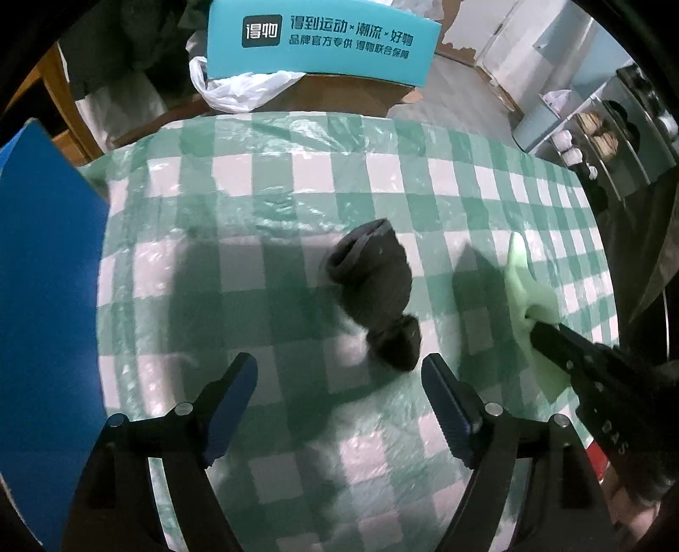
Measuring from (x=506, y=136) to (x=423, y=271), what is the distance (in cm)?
122.6

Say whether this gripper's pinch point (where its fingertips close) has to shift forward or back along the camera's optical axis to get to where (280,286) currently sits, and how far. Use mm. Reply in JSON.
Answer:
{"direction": "forward", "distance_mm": 29}

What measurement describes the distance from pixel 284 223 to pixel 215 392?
0.394 feet

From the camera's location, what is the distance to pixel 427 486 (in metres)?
0.144

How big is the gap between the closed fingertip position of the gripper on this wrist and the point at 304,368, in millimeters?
33

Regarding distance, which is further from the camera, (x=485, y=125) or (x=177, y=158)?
(x=485, y=125)

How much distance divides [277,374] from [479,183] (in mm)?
246

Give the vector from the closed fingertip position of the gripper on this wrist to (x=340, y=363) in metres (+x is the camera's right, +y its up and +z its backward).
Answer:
(0.002, -0.014, -0.029)

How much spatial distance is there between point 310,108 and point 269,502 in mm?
505

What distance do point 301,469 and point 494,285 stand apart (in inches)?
8.40

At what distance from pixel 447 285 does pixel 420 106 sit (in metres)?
0.939

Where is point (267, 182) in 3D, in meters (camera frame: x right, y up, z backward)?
(-0.050, 0.073, -0.169)

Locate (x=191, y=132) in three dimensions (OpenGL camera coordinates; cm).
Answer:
(-11.3, 11.9, -15.2)

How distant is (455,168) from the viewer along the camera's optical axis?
210 mm

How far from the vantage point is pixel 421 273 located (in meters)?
0.189

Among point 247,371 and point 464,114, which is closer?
point 247,371

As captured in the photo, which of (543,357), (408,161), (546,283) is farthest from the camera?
(546,283)

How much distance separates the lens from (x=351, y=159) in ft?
0.612

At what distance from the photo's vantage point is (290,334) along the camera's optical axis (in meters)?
0.155

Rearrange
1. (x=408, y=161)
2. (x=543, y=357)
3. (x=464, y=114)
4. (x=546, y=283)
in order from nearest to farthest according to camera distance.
(x=543, y=357) → (x=408, y=161) → (x=546, y=283) → (x=464, y=114)

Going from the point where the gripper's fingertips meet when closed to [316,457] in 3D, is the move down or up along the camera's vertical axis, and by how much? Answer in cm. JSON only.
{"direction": "down", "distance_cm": 7.4}

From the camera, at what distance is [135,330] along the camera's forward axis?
119 mm

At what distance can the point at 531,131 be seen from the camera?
2.519ft

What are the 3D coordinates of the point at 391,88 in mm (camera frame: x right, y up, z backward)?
(92, 342, -348)

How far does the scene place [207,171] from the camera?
0.155 m

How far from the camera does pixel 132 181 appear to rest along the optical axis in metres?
0.140
